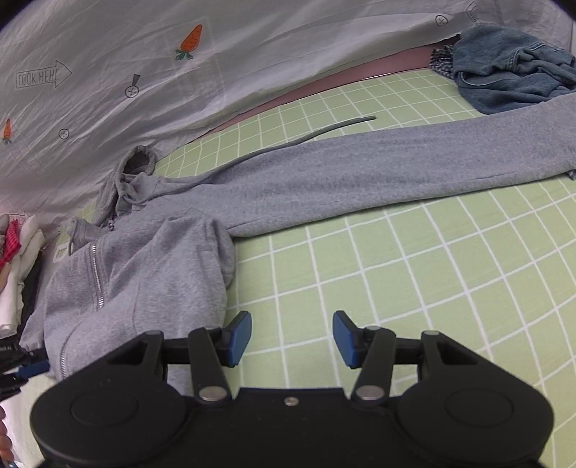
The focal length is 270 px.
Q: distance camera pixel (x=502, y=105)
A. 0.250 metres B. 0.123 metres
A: A. 0.250 metres
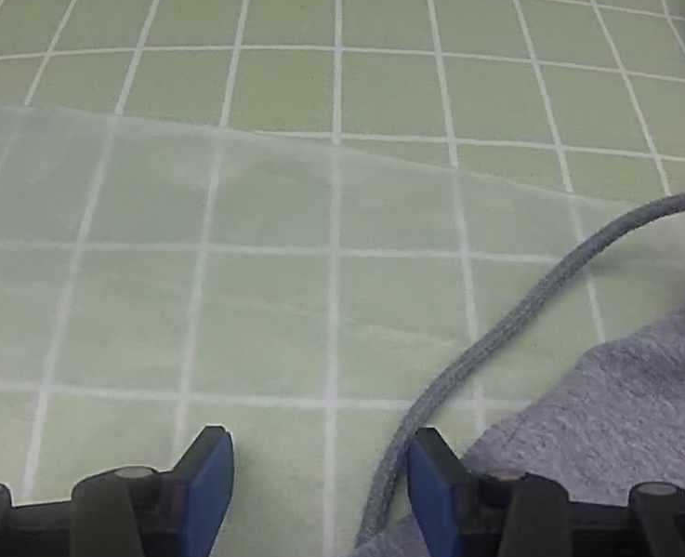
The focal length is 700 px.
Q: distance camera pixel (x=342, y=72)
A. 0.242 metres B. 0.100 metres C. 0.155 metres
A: A. 0.242 metres
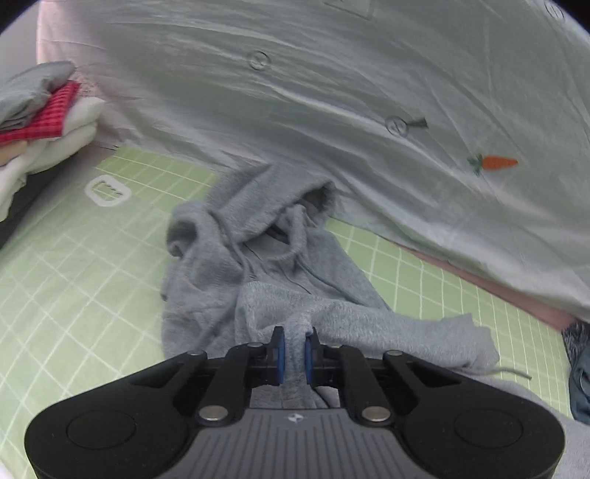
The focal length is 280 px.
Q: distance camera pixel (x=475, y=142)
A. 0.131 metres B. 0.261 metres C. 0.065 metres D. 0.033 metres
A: B. 0.261 metres
